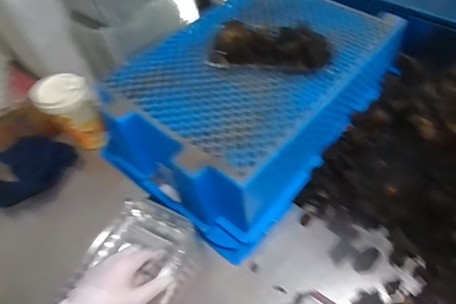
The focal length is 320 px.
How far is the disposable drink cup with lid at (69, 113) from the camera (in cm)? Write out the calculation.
Endpoints: (37, 81), (106, 141)
Real size: about 18.6 cm
Size in pixels = sqrt((106 - 37)^2 + (141 - 81)^2) = 91 px
Depth = focal length * real size / size in pixels = 320 * 18.6 / 91 = 65.4 cm
